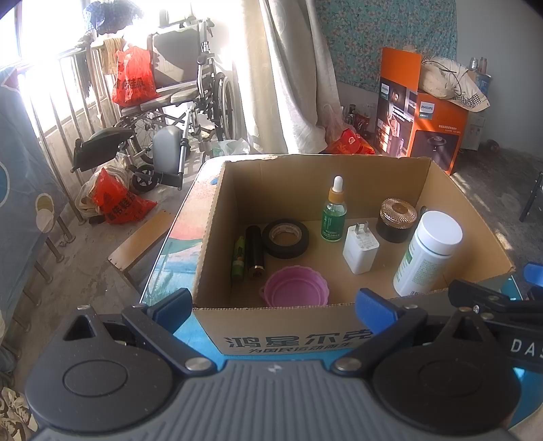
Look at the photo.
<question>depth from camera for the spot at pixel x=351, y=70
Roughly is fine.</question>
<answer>1614 millimeters.</answer>
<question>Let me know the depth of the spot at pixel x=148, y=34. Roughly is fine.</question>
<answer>1219 millimeters.</answer>
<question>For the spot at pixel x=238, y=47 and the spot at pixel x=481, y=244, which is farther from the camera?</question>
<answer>The spot at pixel x=238, y=47.</answer>
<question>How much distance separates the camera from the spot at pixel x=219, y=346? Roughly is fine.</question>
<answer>233 millimeters.</answer>
